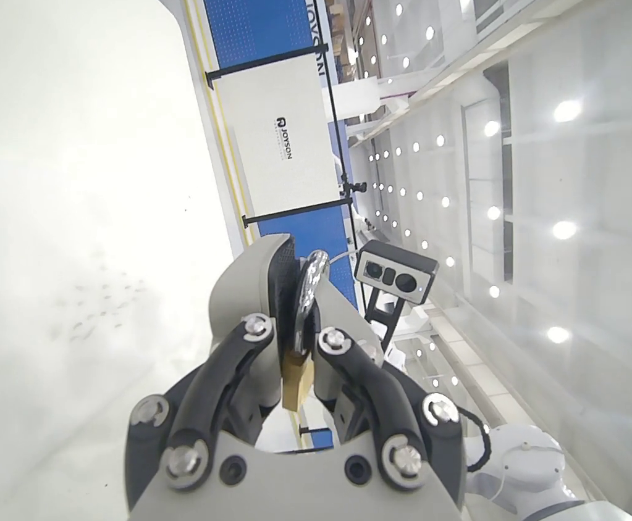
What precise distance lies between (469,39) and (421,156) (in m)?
3.375

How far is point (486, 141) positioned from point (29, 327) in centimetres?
942.7

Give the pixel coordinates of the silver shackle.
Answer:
(311, 287)

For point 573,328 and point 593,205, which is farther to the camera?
point 573,328

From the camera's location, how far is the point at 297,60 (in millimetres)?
2676

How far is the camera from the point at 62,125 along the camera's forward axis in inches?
9.14

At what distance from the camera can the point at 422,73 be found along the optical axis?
8166 millimetres

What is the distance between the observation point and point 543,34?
5.743 m

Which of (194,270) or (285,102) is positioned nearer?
(194,270)

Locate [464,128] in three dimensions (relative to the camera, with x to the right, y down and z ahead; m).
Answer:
(4.135, -3.694, 8.316)

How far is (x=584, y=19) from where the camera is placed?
15.957ft

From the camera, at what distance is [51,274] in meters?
0.205

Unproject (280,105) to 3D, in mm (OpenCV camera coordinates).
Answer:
(-337, -1481, 2815)

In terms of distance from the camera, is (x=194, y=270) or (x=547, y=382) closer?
(x=194, y=270)

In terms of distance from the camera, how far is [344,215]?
3095mm

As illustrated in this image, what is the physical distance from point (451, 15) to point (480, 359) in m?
8.942

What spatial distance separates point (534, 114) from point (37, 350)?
28.323ft

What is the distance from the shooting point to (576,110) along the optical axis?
554.2cm
